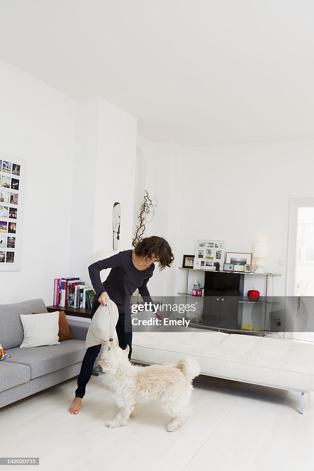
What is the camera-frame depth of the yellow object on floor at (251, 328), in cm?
628.5
